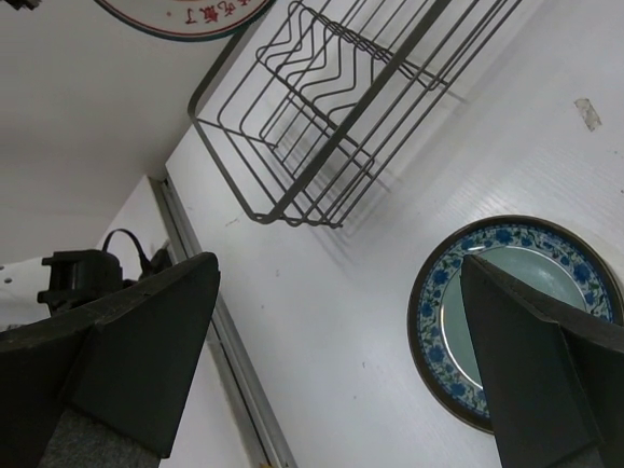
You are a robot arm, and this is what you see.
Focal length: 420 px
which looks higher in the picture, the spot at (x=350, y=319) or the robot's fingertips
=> the robot's fingertips
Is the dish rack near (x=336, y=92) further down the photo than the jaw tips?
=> no
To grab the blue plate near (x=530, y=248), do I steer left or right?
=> right
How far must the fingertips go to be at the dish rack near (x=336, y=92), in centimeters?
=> 39.6 centimeters
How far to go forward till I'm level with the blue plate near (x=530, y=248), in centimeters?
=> 9.5 centimeters
